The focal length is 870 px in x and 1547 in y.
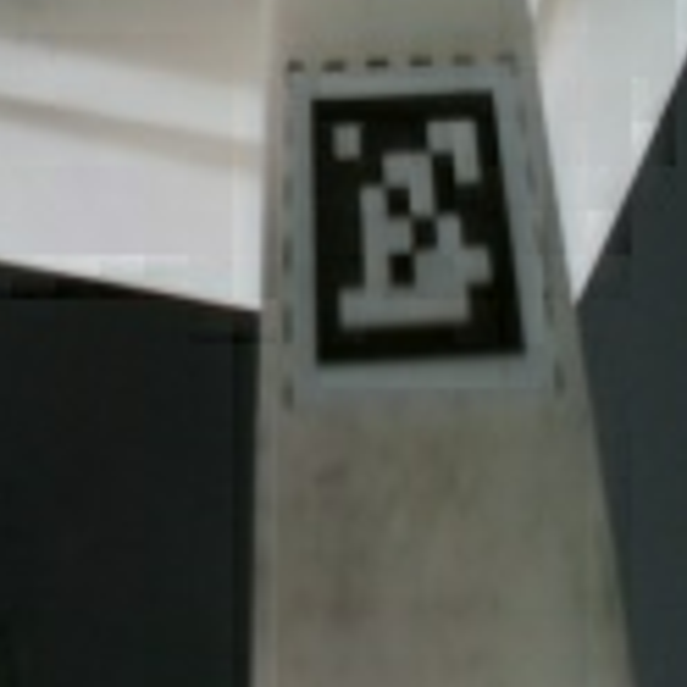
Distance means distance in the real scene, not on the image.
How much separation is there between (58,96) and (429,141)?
0.229ft

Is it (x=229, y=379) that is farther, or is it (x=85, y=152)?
(x=229, y=379)

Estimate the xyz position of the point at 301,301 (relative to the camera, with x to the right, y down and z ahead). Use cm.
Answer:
(-0.4, -0.2, 8.4)

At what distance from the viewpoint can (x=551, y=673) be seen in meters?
0.07

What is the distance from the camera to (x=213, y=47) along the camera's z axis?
13.8 centimetres

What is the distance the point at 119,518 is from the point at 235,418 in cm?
4.3

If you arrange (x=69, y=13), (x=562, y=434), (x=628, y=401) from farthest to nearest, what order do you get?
(x=628, y=401) → (x=69, y=13) → (x=562, y=434)

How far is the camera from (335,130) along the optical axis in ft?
0.30

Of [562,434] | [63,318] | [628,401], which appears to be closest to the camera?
[562,434]

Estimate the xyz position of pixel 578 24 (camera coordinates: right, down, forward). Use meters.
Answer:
(0.037, -0.028, 0.136)

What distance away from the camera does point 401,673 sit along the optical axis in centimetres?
7.1

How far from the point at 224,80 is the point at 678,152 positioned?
0.11 meters

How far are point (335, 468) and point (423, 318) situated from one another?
13mm

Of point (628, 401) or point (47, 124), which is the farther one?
point (628, 401)

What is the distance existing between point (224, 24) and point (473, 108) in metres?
0.06

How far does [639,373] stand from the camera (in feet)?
0.75

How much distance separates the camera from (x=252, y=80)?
0.14 meters

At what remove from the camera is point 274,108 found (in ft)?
0.31

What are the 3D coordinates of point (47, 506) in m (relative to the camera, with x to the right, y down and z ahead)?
(-0.081, 0.025, 0.241)

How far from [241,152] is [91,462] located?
0.11m

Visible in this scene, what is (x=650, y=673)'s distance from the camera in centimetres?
31.5

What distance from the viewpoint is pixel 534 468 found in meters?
0.08

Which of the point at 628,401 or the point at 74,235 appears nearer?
the point at 74,235
